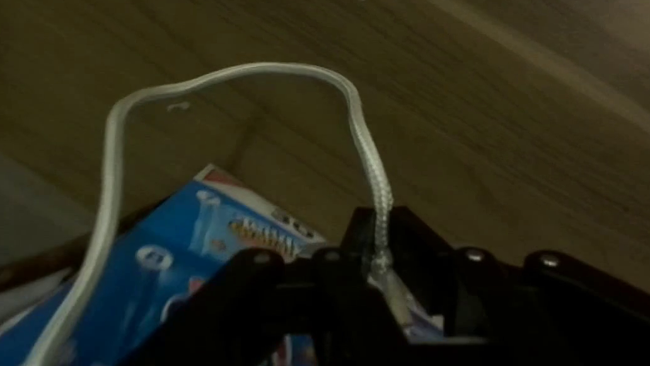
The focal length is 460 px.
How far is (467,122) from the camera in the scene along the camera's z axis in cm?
31.5

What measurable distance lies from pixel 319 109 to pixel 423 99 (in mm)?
71

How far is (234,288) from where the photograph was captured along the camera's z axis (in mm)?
110

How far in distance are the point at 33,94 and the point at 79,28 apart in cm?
6.2

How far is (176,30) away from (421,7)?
0.165m

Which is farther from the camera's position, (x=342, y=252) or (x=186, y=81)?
(x=186, y=81)

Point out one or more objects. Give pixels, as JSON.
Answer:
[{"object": "white rope", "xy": [270, 67]}]

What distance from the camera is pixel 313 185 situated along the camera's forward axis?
0.333 meters

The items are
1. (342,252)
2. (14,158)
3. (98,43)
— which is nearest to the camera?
(342,252)

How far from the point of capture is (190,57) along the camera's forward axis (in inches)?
12.42

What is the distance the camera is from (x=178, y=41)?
1.028 feet

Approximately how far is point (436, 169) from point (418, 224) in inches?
6.71

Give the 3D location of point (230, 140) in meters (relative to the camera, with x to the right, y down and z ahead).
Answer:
(-0.068, -0.031, 0.328)

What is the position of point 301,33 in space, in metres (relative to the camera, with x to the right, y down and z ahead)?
(-0.016, -0.100, 0.307)

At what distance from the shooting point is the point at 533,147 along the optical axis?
317 millimetres

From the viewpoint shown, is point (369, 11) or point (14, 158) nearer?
point (369, 11)

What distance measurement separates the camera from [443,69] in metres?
0.307

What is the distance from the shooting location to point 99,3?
1.015 feet
